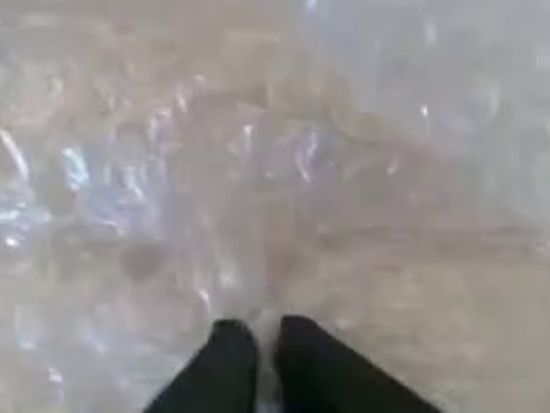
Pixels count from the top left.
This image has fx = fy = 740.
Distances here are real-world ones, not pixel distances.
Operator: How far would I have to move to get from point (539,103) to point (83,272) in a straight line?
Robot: 7.0 cm.
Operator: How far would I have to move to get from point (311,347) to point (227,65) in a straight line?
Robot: 4.5 cm.
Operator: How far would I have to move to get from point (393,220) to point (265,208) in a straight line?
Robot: 1.8 cm.
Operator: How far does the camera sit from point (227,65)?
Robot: 11.1 cm.
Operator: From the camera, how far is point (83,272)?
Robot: 10.5 cm.
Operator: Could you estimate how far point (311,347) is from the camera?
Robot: 9.2 cm.
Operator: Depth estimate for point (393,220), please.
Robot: 10.7 cm.
